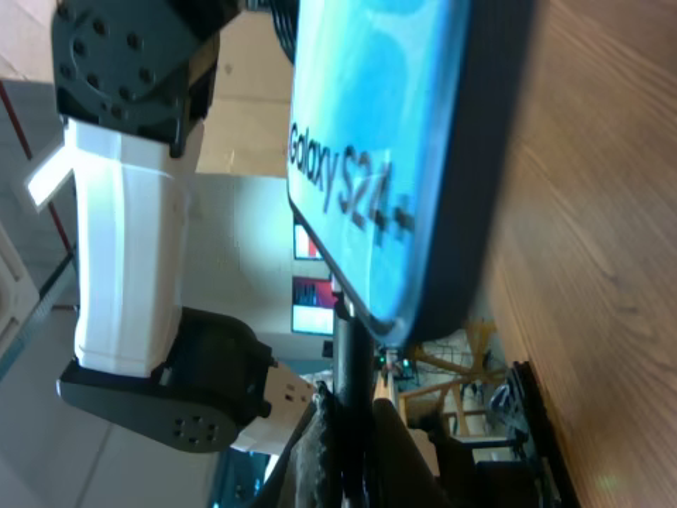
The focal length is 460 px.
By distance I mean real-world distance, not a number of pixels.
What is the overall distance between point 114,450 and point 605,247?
4.426m

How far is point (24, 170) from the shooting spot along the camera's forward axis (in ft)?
8.017

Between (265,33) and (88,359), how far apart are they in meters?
0.564

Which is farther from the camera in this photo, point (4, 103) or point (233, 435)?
point (4, 103)

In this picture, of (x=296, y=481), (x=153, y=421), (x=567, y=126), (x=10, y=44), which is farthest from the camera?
(x=10, y=44)

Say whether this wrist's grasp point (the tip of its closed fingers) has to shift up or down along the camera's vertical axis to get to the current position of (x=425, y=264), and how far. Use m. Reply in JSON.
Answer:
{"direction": "up", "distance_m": 0.033}

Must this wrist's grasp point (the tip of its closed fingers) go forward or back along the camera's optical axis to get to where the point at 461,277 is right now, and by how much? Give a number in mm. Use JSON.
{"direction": "back", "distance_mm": 52}

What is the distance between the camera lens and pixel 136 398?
33.7cm

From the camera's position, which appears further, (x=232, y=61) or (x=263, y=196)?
(x=263, y=196)

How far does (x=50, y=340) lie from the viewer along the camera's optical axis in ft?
11.787

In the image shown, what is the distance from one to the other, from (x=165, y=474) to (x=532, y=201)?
4.241m

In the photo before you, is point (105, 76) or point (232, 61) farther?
point (232, 61)

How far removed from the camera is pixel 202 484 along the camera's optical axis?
13.078 feet

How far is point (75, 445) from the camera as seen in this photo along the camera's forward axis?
12.397 ft

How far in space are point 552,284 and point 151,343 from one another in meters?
0.419

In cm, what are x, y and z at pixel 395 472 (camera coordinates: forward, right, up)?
(6.3, 0.8, -3.0)

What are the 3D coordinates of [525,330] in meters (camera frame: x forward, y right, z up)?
(0.582, 0.243, -0.100)

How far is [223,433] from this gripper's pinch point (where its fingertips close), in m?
0.297

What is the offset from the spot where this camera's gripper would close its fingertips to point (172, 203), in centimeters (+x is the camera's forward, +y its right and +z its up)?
(17.2, -10.0, 6.3)

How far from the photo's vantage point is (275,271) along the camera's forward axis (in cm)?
367.1

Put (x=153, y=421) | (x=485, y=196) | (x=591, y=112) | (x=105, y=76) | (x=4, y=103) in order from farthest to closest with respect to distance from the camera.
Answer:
1. (x=4, y=103)
2. (x=591, y=112)
3. (x=153, y=421)
4. (x=105, y=76)
5. (x=485, y=196)

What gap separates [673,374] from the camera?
0.321 metres

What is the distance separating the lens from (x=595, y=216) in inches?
16.82

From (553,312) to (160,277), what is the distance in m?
0.417

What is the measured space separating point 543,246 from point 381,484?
53.2 centimetres

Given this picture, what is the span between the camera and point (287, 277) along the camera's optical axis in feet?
12.065

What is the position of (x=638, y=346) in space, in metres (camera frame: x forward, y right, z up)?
(0.361, 0.247, -0.076)
